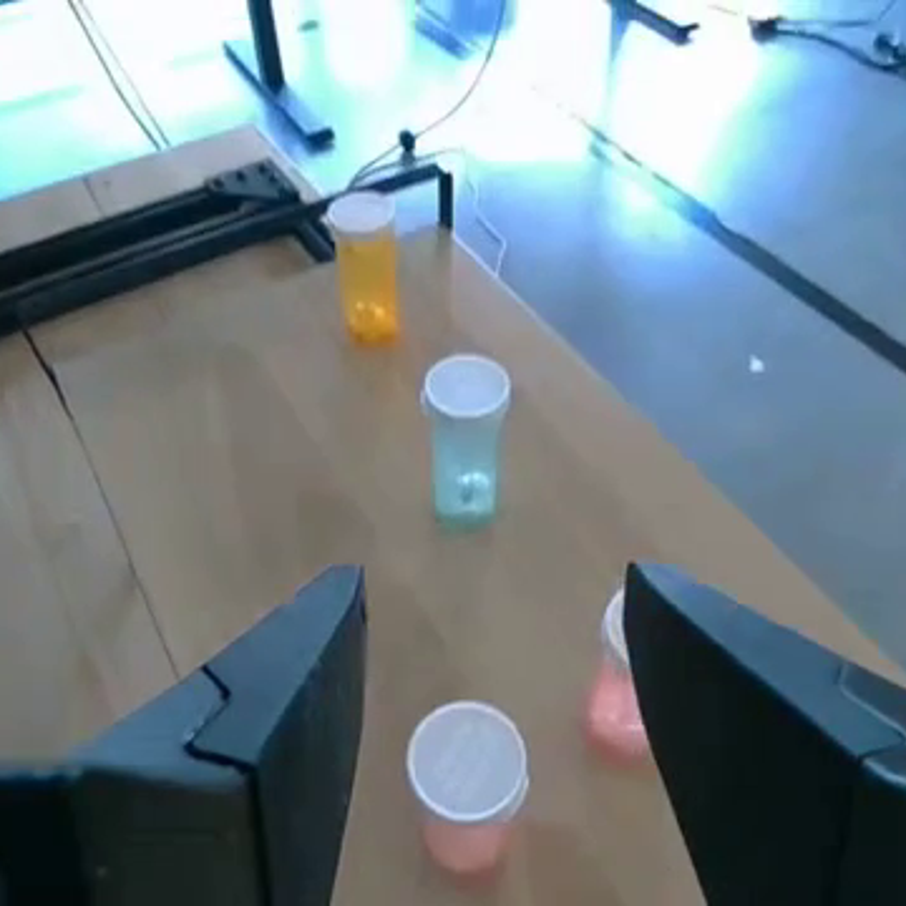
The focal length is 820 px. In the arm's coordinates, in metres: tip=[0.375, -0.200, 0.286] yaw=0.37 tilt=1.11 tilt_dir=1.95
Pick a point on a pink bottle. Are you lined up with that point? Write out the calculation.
Pink bottle: at (469, 746)
Going straight down, the gripper lands at: (494, 815)
Error right in the image: about -0.005 m
Error up in the image: about 0.015 m
Image right, in the arm's axes = (cos(yaw), sin(yaw)) = (cos(0.37), sin(0.37)) = (0.932, 0.362)
Image up, in the arm's axes = (-sin(yaw), cos(yaw)) = (-0.362, 0.932)
Move = error right * image right + error up * image up = -0.005 * (0.932, 0.362) + 0.015 * (-0.362, 0.932) = (-0.010, 0.012) m
New position = tip + move = (0.375, -0.200) + (-0.010, 0.012) = (0.365, -0.188) m
Distance to move = sqrt((-0.010)^2 + 0.012^2) = 0.016 m
Lined up (within 0.02 m)? 0.016 < 0.02, so yes
